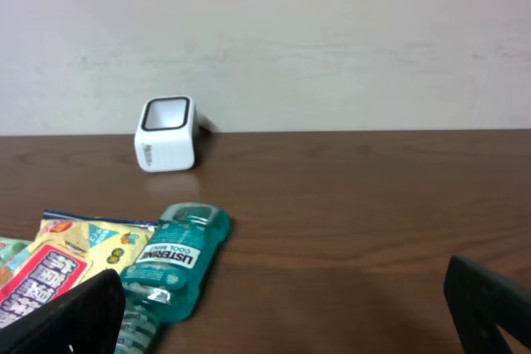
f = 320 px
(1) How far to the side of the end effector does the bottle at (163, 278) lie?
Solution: Left: 0.093 m.
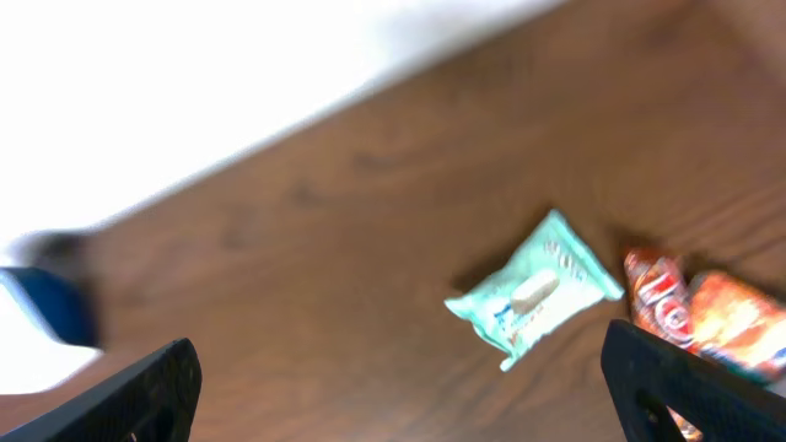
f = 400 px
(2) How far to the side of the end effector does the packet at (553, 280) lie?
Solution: Right: 0.133 m.
